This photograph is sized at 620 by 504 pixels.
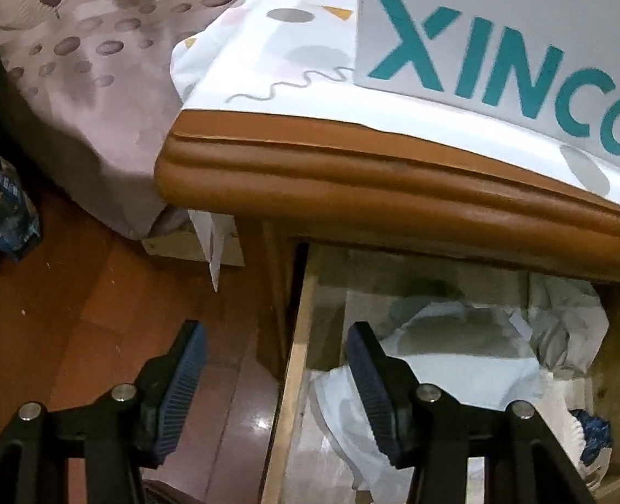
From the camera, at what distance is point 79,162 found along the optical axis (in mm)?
471

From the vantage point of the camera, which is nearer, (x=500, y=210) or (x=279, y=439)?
(x=500, y=210)

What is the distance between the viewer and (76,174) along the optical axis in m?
0.517

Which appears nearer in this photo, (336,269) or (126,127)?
(336,269)

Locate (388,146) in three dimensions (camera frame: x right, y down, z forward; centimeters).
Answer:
(2.8, -3.6, 10.9)

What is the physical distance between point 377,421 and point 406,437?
0.048ft

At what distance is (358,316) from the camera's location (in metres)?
0.310

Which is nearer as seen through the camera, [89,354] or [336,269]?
[336,269]

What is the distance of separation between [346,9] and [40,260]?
810mm

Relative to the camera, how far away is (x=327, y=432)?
0.830ft

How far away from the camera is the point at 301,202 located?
0.378 ft

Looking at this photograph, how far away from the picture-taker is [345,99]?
0.122 m

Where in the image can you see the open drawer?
(281, 407)

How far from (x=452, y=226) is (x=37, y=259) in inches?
33.74

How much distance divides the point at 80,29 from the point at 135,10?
0.321ft

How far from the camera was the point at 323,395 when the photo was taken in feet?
0.883

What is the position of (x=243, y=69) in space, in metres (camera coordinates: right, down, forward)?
(-0.029, -0.083, 0.135)

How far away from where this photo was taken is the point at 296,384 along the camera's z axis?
0.702 feet
